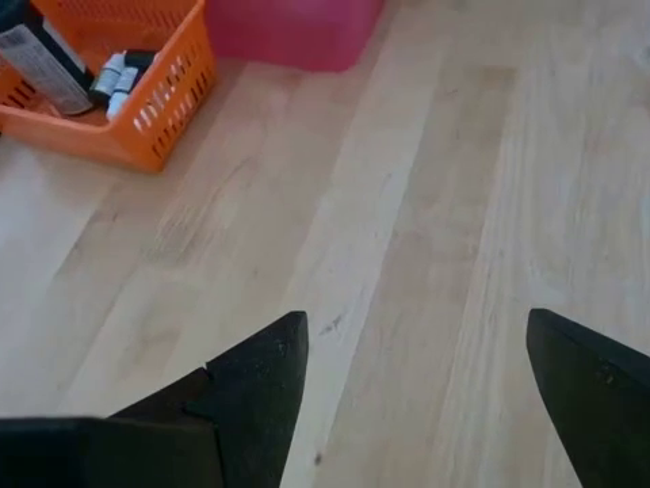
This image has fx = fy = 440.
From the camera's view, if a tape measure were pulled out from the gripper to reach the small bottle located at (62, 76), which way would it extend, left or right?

Left.

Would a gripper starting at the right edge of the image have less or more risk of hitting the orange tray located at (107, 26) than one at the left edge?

Less.

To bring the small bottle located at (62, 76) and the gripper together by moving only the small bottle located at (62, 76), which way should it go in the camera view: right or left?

Right.

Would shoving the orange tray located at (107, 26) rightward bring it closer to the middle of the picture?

Yes.

